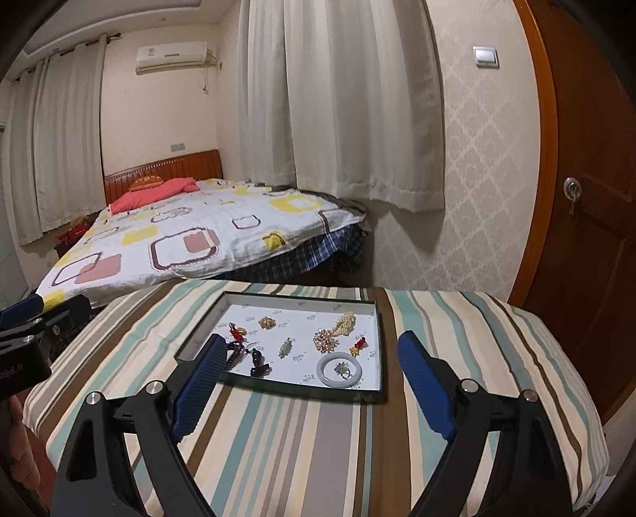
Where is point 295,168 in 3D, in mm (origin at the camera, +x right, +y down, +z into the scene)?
(-93, -630, 1377)

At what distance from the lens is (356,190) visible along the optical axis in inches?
38.82

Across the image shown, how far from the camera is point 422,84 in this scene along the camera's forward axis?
0.571 m

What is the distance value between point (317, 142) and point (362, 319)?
916 millimetres

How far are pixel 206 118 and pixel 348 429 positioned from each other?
3093 millimetres

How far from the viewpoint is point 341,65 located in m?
0.742

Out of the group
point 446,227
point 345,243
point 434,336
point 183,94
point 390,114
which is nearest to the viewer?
point 434,336

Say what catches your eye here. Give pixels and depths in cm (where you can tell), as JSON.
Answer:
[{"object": "shallow dark-rimmed tray", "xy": [379, 338], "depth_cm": 38.6}, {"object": "pale bangle", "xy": [340, 372]}, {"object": "pearl strand", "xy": [346, 320]}]

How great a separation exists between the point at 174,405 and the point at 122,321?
59.1 centimetres

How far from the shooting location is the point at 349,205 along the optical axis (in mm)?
1123

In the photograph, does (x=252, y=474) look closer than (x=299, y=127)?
Yes

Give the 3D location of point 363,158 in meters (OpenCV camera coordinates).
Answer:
(0.221, -0.472, 0.916)

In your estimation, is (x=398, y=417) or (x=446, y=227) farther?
(x=446, y=227)

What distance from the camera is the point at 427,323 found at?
435 mm

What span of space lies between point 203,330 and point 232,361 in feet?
0.340

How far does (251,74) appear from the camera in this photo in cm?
124.2

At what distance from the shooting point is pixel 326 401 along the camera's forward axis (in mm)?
314

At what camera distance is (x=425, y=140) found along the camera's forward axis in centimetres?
66.7
